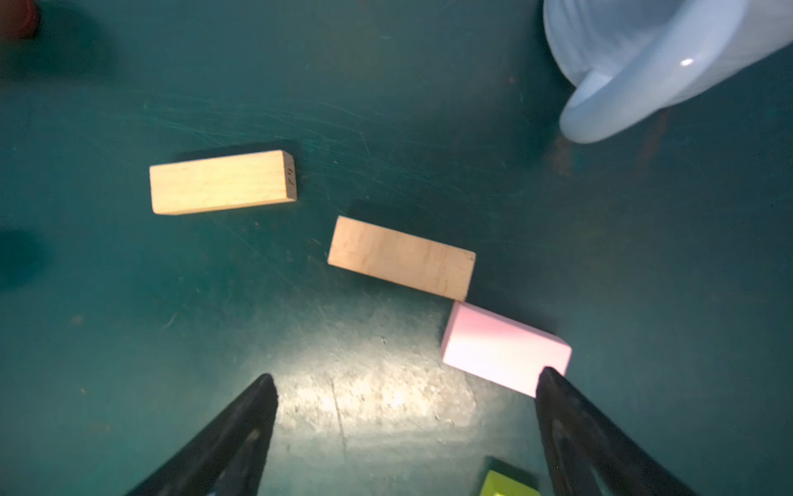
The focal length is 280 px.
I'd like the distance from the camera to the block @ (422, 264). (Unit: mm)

146 millimetres

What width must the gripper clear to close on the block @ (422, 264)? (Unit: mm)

25 millimetres

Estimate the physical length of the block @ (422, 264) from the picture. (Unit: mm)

74 millimetres

